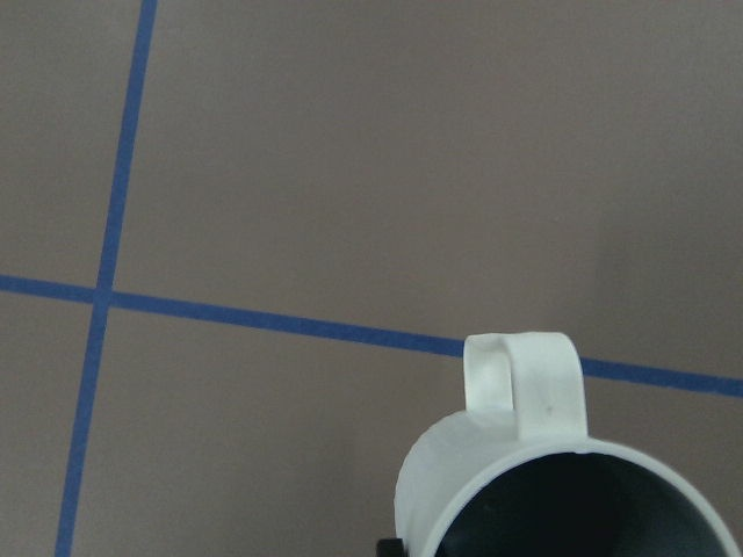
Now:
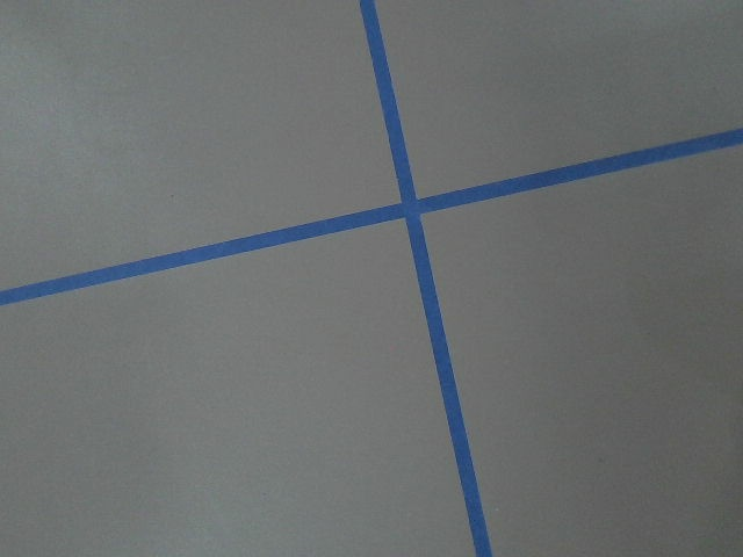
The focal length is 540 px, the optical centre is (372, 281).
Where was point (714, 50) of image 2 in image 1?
[467, 248]
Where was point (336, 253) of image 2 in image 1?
[16, 314]
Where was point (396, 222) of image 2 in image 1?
[84, 305]
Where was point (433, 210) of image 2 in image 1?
[126, 307]
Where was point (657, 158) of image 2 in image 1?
[365, 340]
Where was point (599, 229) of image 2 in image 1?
[279, 391]
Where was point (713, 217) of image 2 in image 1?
[397, 424]
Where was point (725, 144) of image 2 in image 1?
[438, 351]
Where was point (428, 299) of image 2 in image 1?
[86, 398]
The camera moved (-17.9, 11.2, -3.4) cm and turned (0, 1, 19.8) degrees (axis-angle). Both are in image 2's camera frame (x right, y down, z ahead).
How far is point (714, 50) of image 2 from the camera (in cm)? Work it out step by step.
In image 1: (467, 248)
Lens distortion: small
With the camera's turn undone = (467, 248) rotated by (0, -1, -19.8) degrees = (441, 220)
Shift in x = 441 - 714 = -273 px
Pixels from centre = 441 - 372 = 69 px
Depth = (focal length * move right - pixels from centre * move ahead) / shift = (540 * (-17.9) - 69 * (-3.4)) / (-273) = (-9666 - (-234.6)) / (-273) = -9431.4 / (-273) = 34.5 cm
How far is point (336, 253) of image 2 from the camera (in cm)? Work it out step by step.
In image 1: (16, 314)
Lens distortion: small
With the camera's turn undone = (16, 314) rotated by (0, -1, -19.8) degrees = (35, 436)
Shift in x = 35 - 336 = -301 px
Pixels from centre = 35 - 372 = -337 px
Depth = (focal length * move right - pixels from centre * move ahead) / shift = (540 * (-17.9) - (-337) * (-3.4)) / (-301) = (-9666 - 1145.8) / (-301) = -10811.8 / (-301) = 35.9 cm
